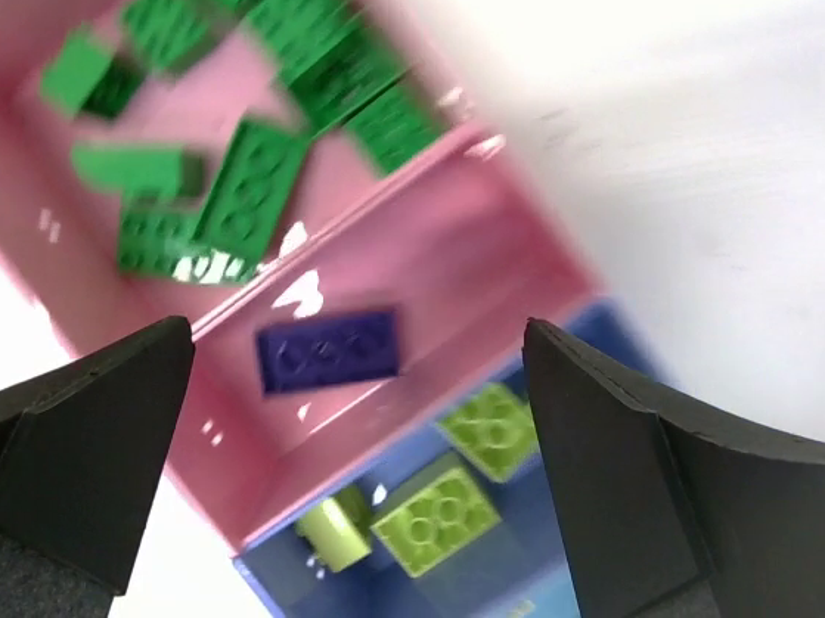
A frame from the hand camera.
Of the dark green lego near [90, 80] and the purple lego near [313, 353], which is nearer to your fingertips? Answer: the purple lego
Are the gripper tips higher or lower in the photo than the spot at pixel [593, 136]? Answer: lower
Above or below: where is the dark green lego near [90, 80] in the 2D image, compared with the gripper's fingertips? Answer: above
